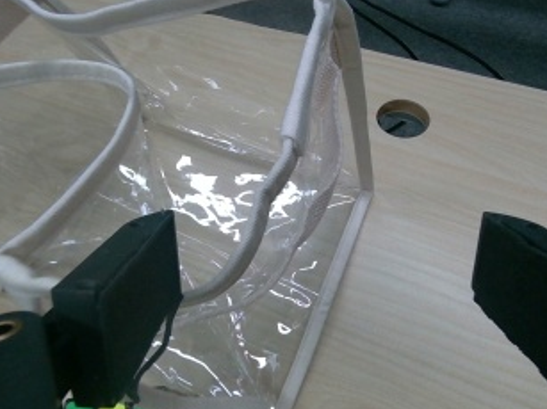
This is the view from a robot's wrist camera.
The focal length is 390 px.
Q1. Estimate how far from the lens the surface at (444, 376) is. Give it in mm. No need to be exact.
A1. 246 millimeters

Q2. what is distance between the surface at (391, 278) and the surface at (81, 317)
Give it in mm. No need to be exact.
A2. 252 millimeters

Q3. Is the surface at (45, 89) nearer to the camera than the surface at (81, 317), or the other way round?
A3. the surface at (81, 317)

